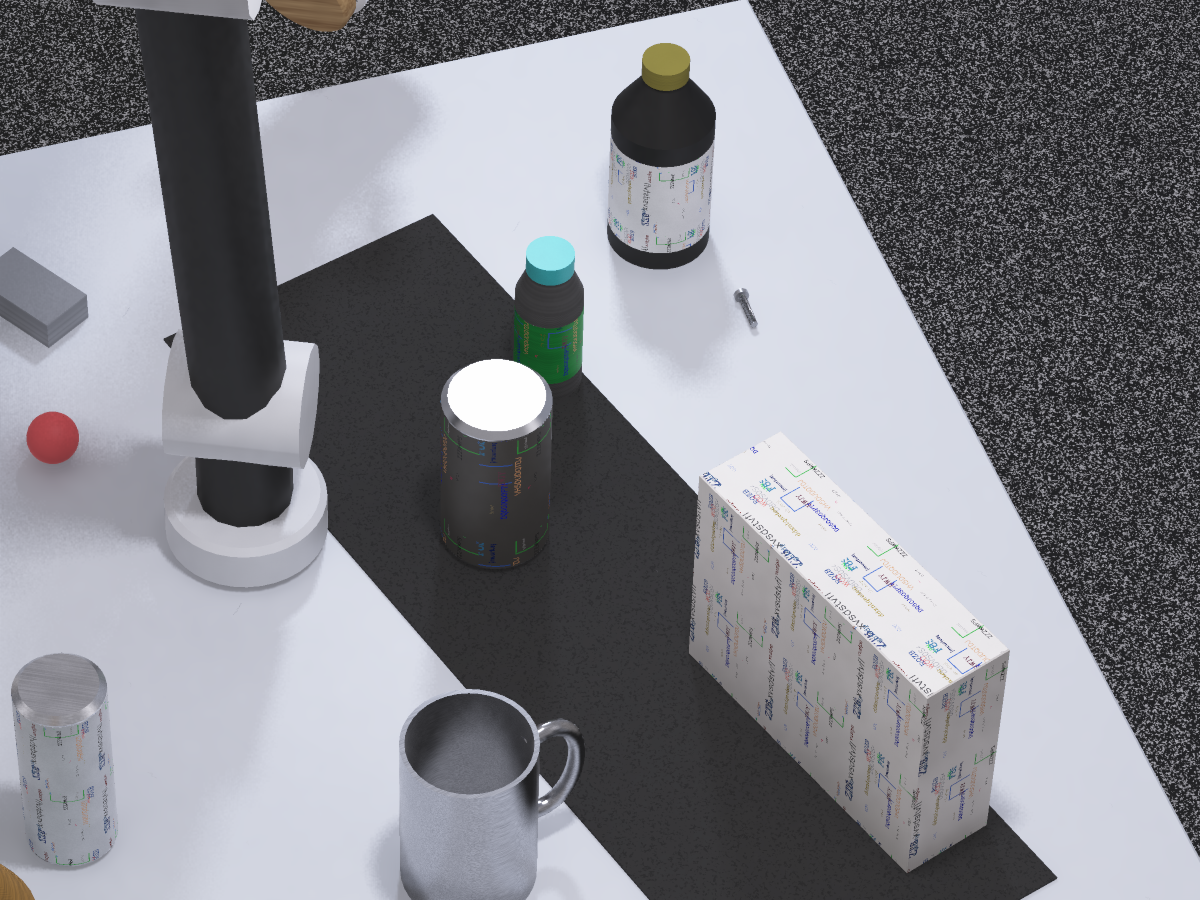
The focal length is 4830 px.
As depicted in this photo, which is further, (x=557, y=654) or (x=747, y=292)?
(x=747, y=292)

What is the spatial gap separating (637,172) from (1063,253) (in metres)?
1.185

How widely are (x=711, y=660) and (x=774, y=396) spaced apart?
0.235 meters

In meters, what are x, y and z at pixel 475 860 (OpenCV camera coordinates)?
(-0.069, 0.229, 2.695)

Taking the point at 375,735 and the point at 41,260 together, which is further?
the point at 41,260

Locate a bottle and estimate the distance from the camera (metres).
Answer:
[661,164], 3.026 metres

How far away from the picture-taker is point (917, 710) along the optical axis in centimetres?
266.7

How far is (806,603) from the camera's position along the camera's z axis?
8.924 ft

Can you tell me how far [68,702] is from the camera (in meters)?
2.667

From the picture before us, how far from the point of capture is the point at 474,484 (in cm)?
285.9

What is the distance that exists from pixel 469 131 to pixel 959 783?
0.660 meters

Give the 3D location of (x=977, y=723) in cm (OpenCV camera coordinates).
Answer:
(21.2, 15.3, 270.7)

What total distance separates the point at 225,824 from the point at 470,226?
50.9cm

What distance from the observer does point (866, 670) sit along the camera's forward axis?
269.6cm

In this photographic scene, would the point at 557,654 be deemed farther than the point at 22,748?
Yes

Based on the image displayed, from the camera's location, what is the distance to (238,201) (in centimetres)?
262.0

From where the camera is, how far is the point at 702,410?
3.012 metres

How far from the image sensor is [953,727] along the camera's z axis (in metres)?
2.692
